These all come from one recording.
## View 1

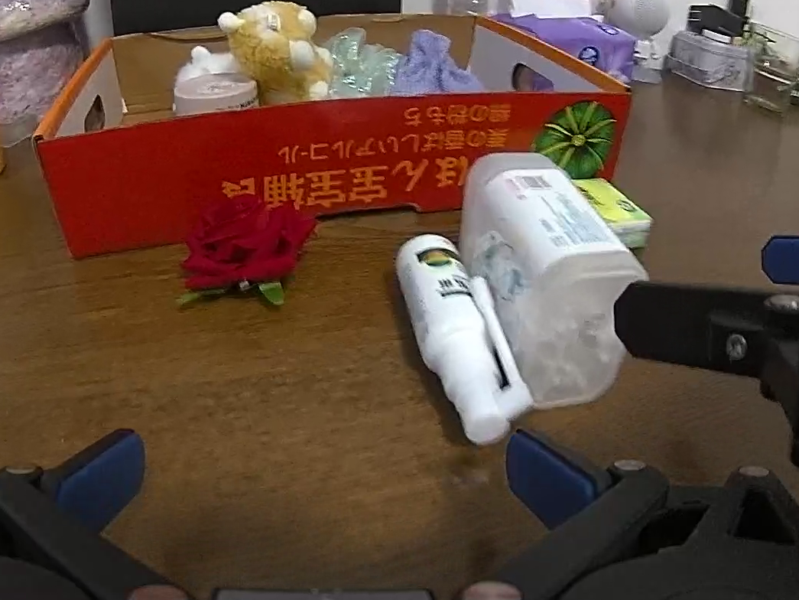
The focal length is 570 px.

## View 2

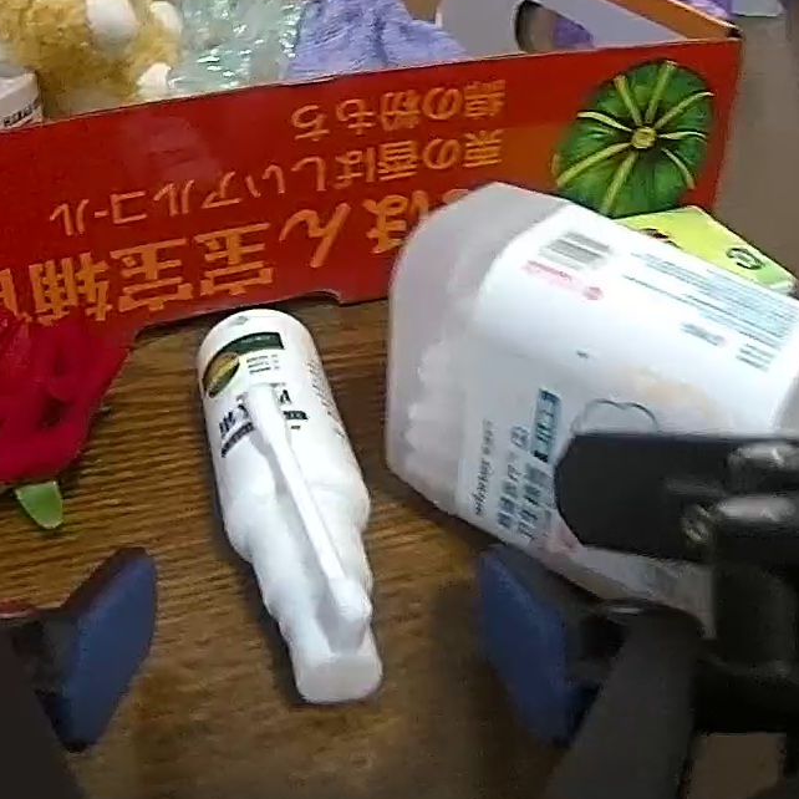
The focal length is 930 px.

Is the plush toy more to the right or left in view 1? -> left
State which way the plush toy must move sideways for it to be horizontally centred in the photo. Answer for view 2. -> right
